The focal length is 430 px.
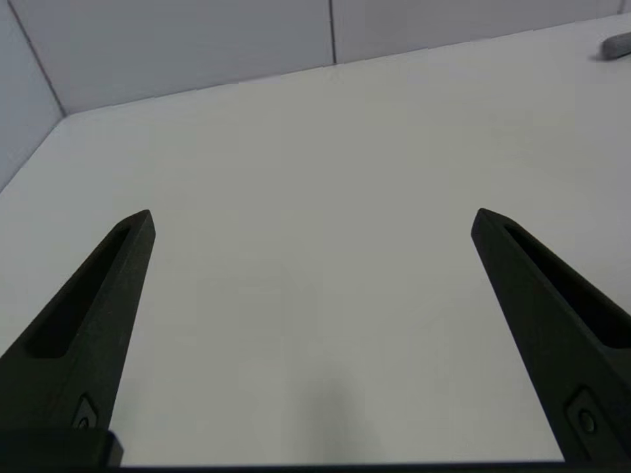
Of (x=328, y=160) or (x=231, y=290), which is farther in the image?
(x=328, y=160)

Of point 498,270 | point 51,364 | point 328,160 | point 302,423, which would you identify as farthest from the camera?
point 328,160

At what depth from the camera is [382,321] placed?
249 mm

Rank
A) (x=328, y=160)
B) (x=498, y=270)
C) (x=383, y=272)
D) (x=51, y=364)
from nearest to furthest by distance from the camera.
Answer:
(x=51, y=364)
(x=498, y=270)
(x=383, y=272)
(x=328, y=160)

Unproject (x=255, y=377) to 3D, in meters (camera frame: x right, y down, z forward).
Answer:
(-0.033, 0.077, 0.228)

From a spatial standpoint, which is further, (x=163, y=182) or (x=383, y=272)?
(x=163, y=182)

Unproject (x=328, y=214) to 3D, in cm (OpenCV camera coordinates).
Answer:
(1.0, -1.7, 33.4)

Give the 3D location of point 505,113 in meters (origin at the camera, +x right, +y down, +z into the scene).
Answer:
(0.185, -0.121, 0.428)

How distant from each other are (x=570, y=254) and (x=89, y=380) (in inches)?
11.20

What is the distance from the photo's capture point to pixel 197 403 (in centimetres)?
21.9

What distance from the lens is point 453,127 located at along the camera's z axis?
417 millimetres

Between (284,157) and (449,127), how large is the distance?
0.531 feet

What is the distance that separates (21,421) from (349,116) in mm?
443

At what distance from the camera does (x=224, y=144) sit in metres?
0.447

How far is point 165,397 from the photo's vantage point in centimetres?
22.4

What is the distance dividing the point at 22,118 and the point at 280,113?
309mm

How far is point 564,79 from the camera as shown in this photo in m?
0.473

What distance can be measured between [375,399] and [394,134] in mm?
280

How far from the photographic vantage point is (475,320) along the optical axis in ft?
0.798

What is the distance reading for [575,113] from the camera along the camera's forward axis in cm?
41.2

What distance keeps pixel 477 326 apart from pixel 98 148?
1.462ft

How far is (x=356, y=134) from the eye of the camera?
430mm
